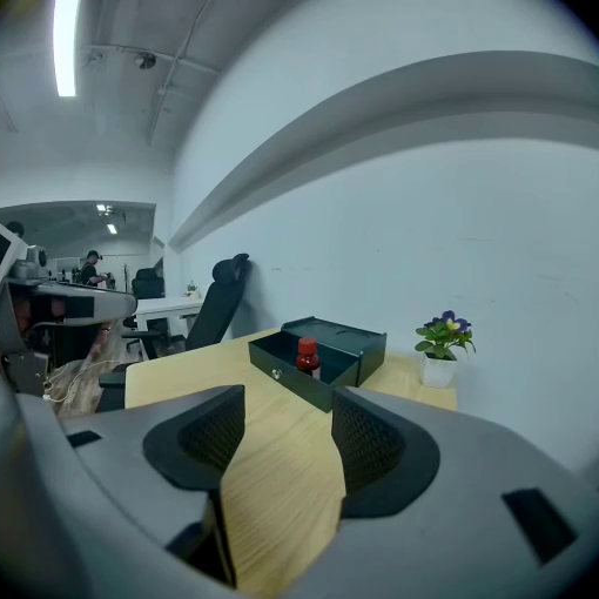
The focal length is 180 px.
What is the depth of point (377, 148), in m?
0.422
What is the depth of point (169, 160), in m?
2.177
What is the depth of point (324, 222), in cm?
60.8
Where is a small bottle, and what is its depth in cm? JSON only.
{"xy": [308, 362], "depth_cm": 29.4}
